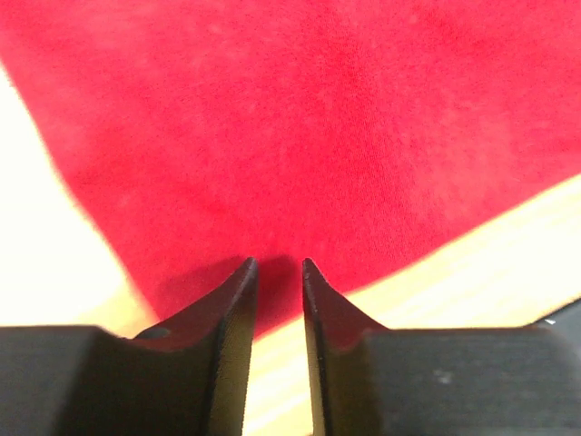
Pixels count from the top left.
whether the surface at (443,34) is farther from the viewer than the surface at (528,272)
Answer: nope
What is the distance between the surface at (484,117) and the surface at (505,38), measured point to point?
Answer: 3.3 centimetres
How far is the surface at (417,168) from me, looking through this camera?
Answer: 16.0 centimetres
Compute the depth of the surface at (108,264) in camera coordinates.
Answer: 15.0 centimetres
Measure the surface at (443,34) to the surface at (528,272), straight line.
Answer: 15.7 centimetres
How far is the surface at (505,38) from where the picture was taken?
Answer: 15.2 centimetres
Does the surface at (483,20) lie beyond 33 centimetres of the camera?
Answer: nope
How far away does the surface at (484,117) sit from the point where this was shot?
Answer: 16.1 centimetres
